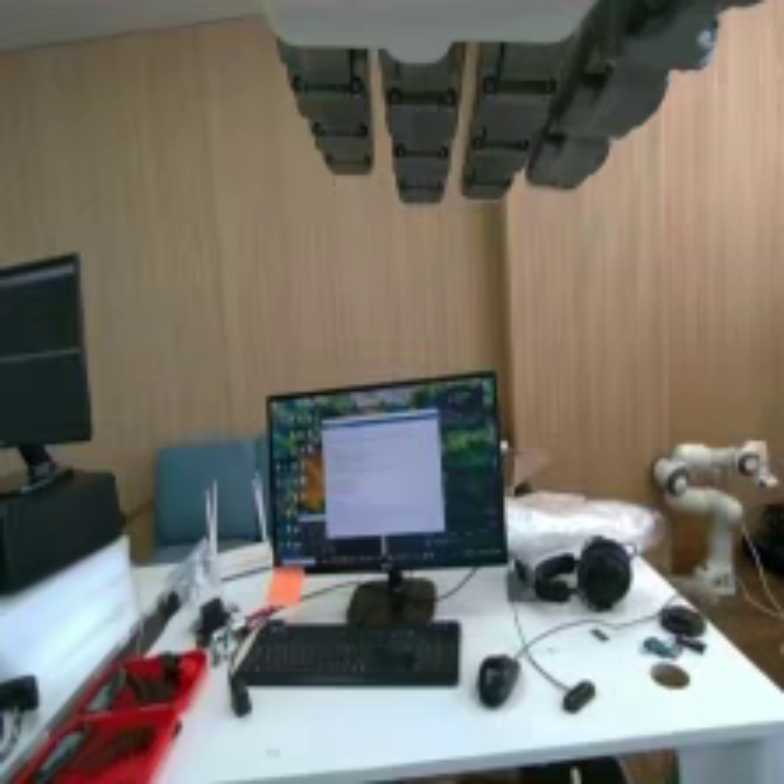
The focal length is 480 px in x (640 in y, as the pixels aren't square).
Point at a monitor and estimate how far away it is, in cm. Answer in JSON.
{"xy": [393, 481], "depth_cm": 108.4}
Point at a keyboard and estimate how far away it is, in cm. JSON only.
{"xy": [313, 656], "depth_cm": 95.2}
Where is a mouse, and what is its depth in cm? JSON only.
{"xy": [498, 677], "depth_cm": 81.5}
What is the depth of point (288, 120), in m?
2.679
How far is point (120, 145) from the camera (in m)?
2.676
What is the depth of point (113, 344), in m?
2.720
